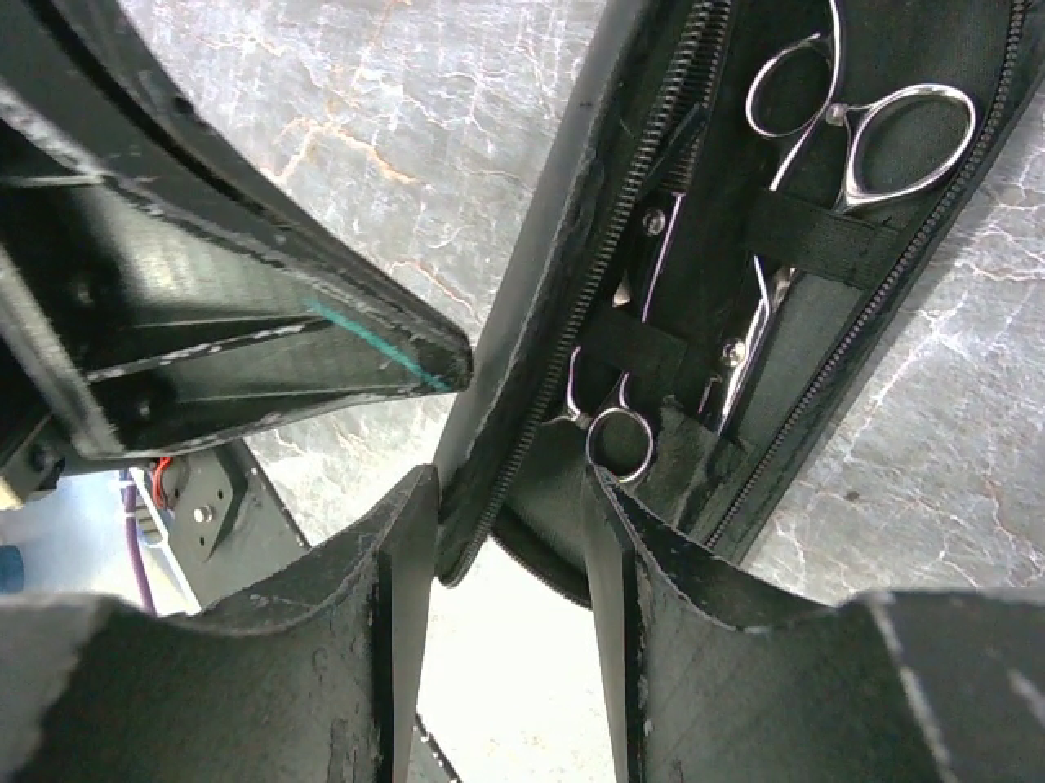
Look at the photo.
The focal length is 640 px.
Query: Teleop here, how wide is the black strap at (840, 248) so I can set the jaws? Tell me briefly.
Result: The black strap at (840, 248) is roughly 0.015 metres across.
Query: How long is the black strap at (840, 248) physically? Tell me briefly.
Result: At full length, the black strap at (840, 248) measures close to 0.037 metres.
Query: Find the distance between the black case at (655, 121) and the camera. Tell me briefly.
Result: The black case at (655, 121) lies at roughly 0.122 metres from the camera.
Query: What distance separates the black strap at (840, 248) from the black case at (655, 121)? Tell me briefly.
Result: The distance from the black strap at (840, 248) to the black case at (655, 121) is 0.067 metres.
